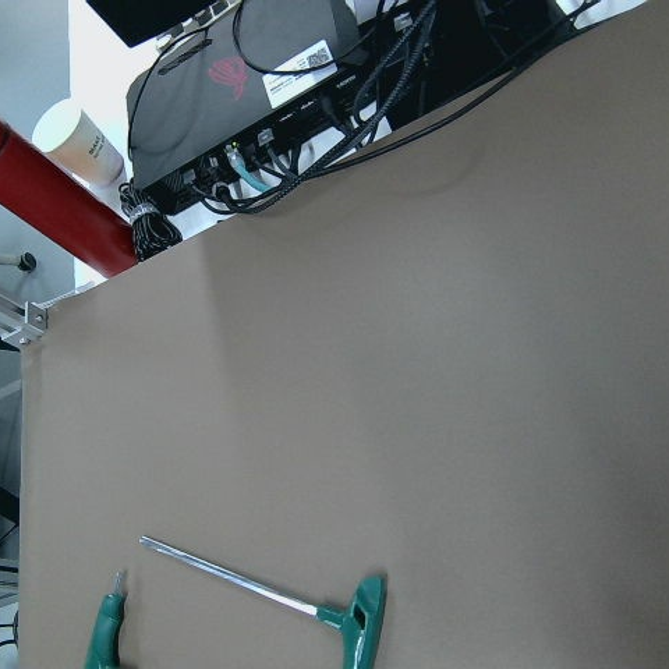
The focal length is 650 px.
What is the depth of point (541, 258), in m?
0.424
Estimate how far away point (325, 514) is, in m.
0.425
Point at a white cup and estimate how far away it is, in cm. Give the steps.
Position in the image: (67, 138)
Endpoints: (44, 113), (111, 180)
Span in the image = sqrt((111 - 44)^2 + (180 - 113)^2) = 95 px
True span ≈ 10.7 cm
Depth = focal length * true span / span in the image = 650 * 10.7 / 95 = 73.2 cm
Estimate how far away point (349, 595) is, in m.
0.397
